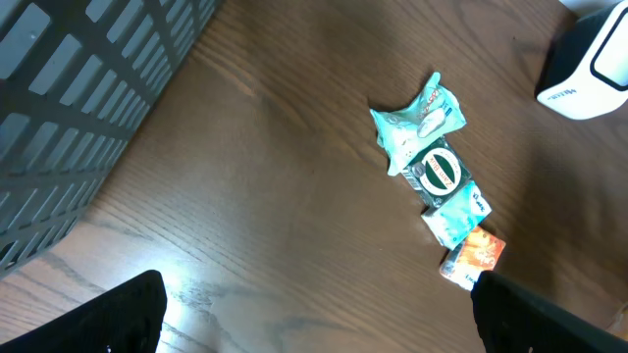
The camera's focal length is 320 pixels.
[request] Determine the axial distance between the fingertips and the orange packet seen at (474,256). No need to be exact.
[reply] 23 cm
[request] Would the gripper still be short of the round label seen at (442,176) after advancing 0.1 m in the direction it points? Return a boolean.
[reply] True
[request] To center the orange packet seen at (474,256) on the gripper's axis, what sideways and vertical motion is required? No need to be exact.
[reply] Right 19 cm; down 18 cm
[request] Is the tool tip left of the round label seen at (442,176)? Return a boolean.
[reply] True
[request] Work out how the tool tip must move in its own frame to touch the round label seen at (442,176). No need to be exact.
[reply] Right 15 cm; down 9 cm; forward 27 cm
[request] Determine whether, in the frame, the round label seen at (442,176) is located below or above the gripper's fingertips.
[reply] Above
